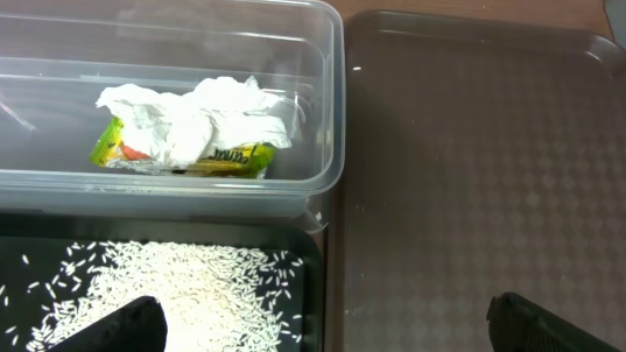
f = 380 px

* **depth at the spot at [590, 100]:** 358 mm
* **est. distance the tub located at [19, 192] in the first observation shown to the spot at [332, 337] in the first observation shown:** 217 mm
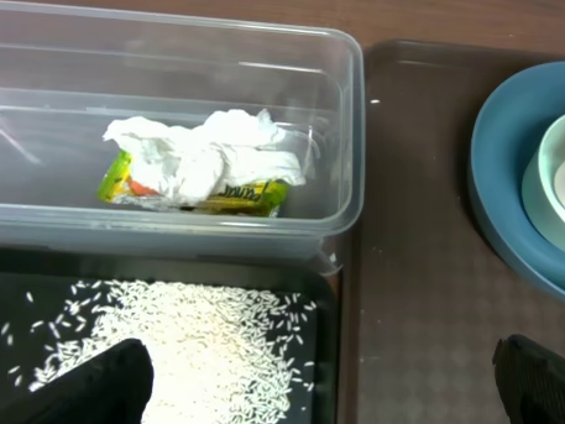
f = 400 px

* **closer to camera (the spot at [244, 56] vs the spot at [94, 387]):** the spot at [94, 387]
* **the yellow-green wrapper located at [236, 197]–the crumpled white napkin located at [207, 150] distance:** 38 mm
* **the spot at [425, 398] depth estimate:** 260 mm
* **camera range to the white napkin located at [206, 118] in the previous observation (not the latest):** 269 mm
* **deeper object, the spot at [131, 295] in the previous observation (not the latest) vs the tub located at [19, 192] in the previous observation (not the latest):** the spot at [131, 295] in the previous observation (not the latest)
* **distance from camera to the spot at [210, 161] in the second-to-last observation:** 274 mm
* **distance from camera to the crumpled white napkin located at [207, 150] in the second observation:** 283 mm
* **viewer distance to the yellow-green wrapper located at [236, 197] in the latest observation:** 282 mm
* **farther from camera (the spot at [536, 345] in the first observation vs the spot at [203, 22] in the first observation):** the spot at [203, 22] in the first observation
